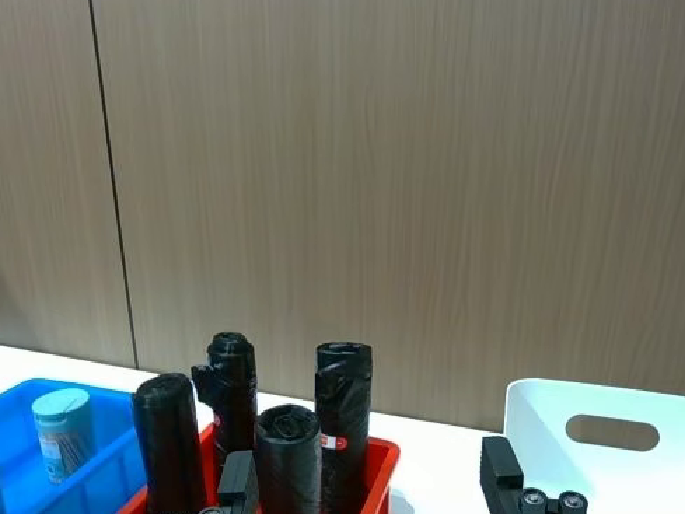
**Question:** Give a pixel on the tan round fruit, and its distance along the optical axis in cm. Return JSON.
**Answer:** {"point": null, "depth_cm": null}

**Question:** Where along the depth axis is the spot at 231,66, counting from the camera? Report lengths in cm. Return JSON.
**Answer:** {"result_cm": 61.5}

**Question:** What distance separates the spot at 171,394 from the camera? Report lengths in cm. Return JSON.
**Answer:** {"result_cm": 37.4}

